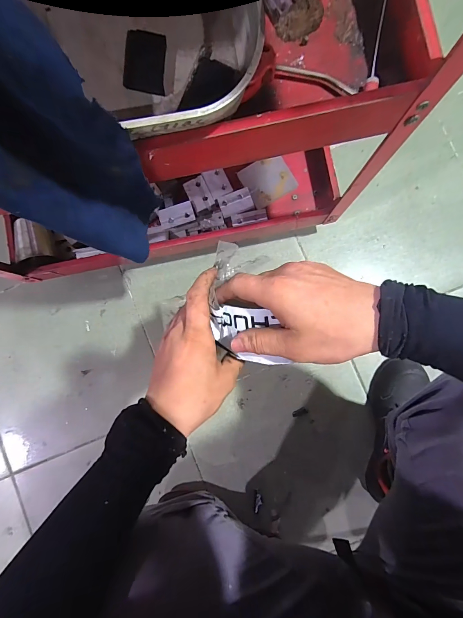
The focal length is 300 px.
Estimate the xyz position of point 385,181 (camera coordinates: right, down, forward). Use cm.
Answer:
(35.2, -29.0, 69.0)

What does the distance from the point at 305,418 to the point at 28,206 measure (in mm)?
623

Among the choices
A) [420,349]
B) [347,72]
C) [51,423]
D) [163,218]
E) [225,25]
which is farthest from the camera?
[51,423]

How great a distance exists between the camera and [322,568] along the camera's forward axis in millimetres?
380

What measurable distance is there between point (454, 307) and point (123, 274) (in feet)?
2.149

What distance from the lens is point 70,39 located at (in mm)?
297

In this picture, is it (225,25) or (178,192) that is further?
(178,192)

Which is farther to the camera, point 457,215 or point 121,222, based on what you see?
point 457,215

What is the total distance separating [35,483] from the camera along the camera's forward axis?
699 mm

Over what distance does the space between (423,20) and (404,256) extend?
1.547ft

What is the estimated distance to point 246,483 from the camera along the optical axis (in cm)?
65.9

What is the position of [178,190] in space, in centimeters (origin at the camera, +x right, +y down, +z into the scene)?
(-11.0, -24.7, 63.0)

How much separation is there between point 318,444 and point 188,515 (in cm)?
42.6

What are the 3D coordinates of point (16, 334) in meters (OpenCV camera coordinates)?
(-0.516, 0.062, 0.726)

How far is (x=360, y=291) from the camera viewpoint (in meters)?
0.228

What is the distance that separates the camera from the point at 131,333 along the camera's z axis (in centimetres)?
70.1

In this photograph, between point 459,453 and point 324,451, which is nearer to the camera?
point 459,453

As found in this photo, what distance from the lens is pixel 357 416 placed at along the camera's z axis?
2.165 ft

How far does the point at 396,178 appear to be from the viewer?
68.9cm

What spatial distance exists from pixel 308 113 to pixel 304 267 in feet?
0.502

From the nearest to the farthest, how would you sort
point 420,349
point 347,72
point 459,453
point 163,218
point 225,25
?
1. point 420,349
2. point 459,453
3. point 225,25
4. point 347,72
5. point 163,218

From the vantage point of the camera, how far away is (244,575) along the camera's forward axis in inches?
11.62

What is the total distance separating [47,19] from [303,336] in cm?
38.9
